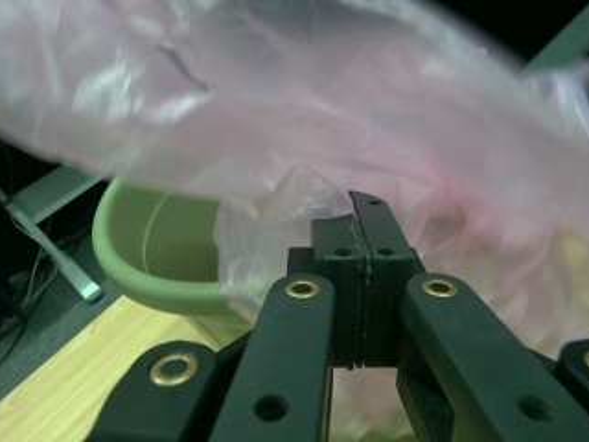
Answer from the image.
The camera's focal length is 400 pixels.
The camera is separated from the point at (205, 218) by twenty-eight centimetres.
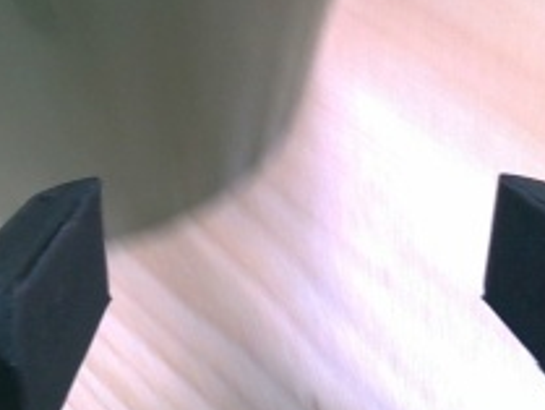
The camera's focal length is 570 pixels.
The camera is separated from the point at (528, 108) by nineteen centimetres.
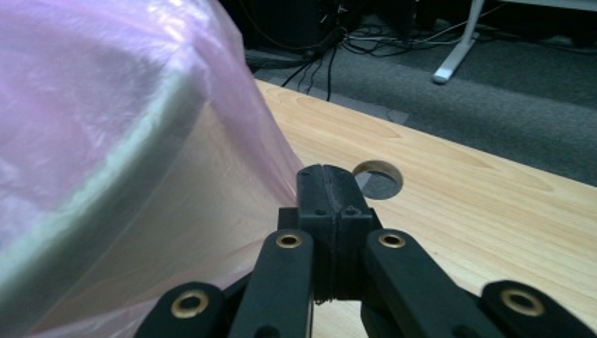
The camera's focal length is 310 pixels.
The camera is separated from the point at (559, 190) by twenty-seven centimetres.
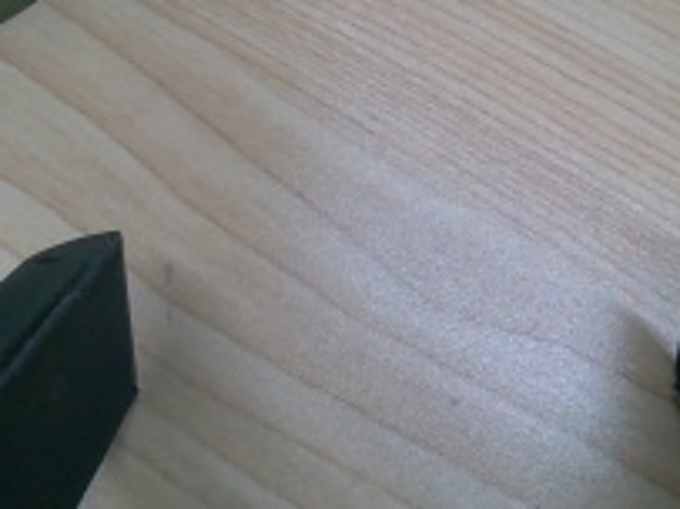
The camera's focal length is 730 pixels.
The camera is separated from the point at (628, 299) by eleven centimetres.
